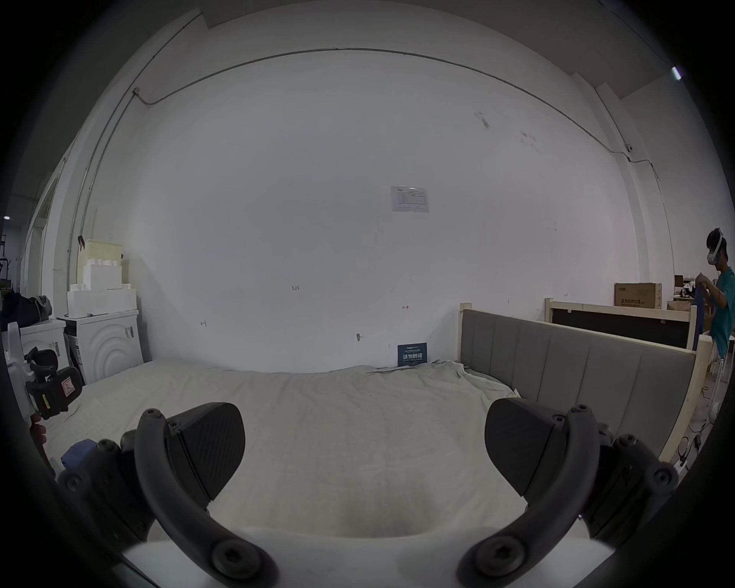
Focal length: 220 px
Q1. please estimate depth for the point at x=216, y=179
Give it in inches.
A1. 41.9 in.

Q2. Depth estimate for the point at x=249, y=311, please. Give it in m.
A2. Around 1.124 m.

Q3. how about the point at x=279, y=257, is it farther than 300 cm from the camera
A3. no

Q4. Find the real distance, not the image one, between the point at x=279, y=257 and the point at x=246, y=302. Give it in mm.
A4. Somewhere around 327 mm.

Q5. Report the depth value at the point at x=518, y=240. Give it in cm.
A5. I'd estimate 127.4 cm.

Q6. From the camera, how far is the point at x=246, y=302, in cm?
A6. I'd estimate 112.2 cm.

